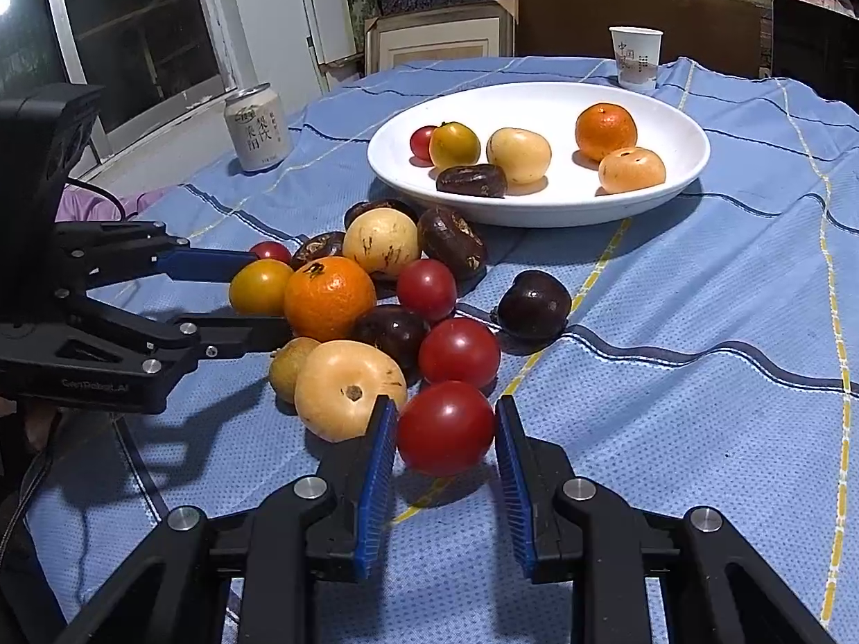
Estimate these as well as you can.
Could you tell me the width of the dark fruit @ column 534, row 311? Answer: 0.029 meters
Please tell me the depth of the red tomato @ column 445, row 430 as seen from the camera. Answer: 0.117 meters
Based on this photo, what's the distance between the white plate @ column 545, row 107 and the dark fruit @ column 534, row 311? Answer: 0.284 meters
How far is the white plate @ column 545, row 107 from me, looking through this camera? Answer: 0.375 meters
